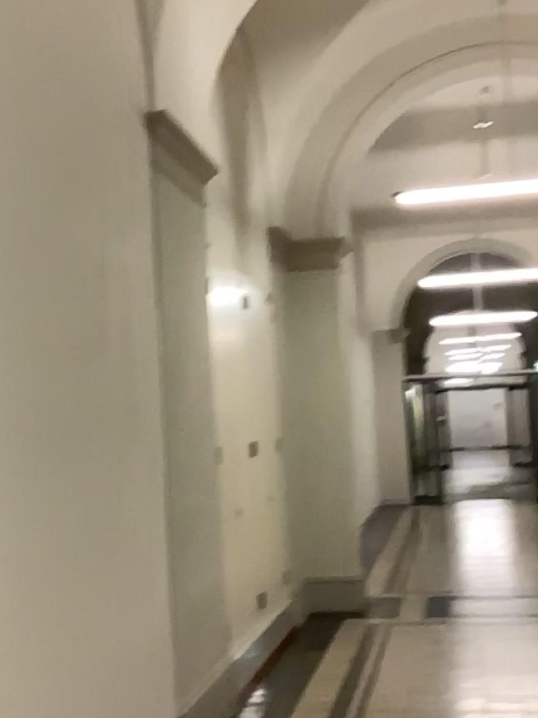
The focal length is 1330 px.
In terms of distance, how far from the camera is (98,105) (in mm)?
4605

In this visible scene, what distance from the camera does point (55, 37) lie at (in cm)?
460

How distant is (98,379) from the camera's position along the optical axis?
448cm

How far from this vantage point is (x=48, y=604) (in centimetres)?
421

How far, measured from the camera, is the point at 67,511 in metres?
4.39
